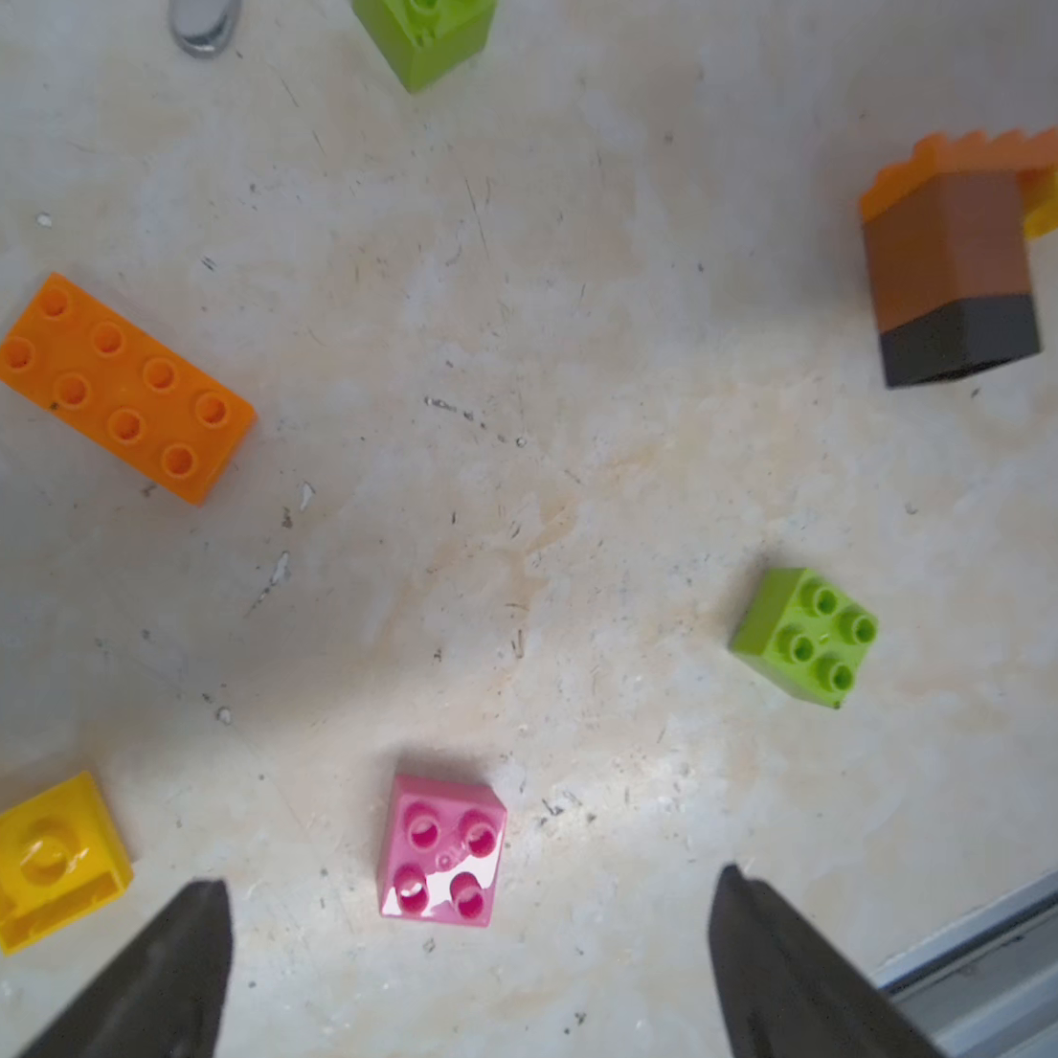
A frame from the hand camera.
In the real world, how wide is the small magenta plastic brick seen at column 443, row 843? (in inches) To grasp the small magenta plastic brick seen at column 443, row 843, the gripper must open about 1.2 in.
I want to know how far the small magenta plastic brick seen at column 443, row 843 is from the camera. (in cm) In camera coordinates, the small magenta plastic brick seen at column 443, row 843 has a depth of 17.6 cm.
